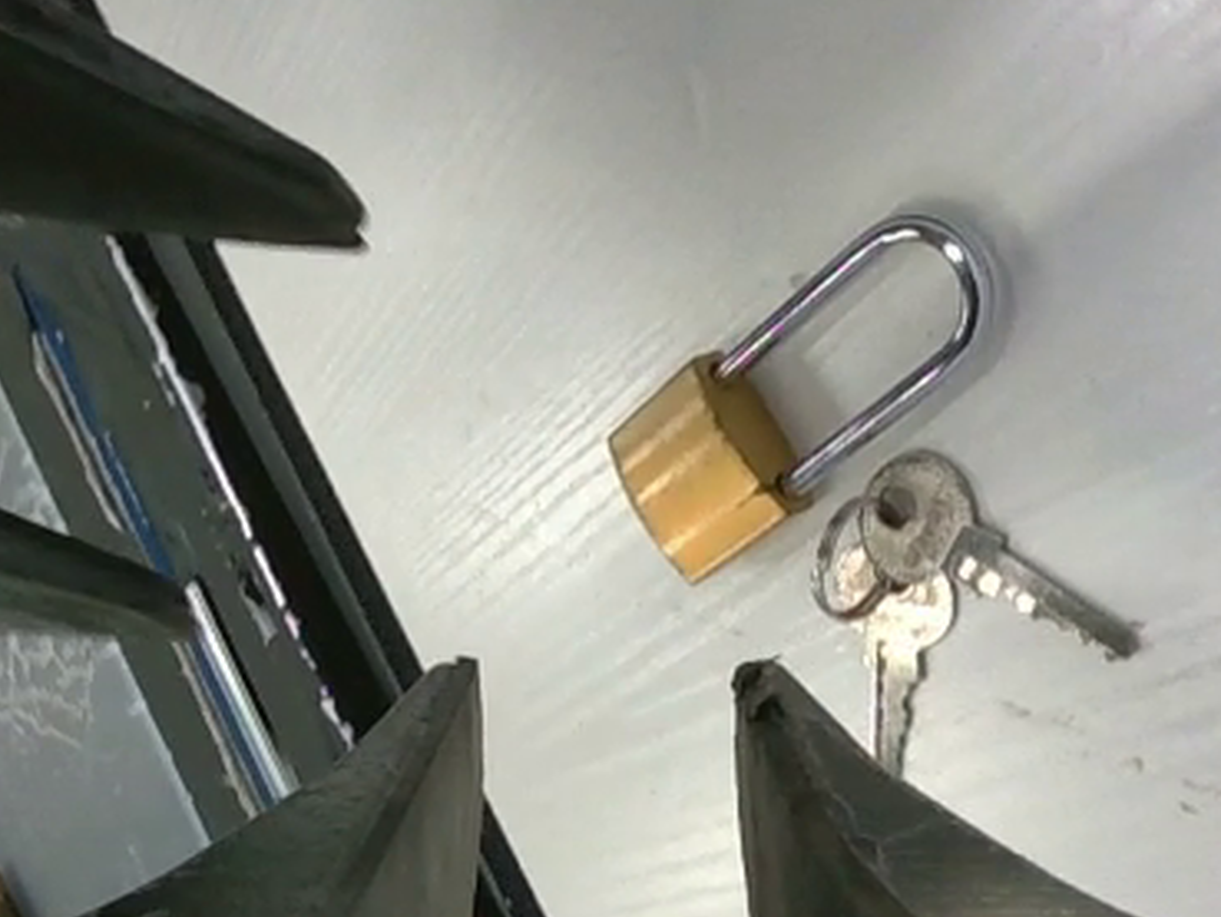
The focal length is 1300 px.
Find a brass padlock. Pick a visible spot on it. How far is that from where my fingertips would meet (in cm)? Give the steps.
Where the fingertips would meet: pixel (609, 686), depth ~ 14.9 cm
Brass padlock: pixel (709, 468), depth ~ 20.4 cm
Forward = object depth - fingertip depth = 20.4 - 14.9 = 5.5 cm
Right of the fingertips ~ 1.5 cm
Down from the fingertips ~ -2.8 cm
Distance = sqrt(forward**2 + right**2 + down**2) = sqrt(5.5**2 + 1.5**2 + (-2.8)**2) = 6.4 cm
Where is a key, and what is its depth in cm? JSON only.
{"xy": [924, 528], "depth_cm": 19.0}
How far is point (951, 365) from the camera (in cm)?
17.9
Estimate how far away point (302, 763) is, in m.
0.366
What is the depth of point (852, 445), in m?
0.194
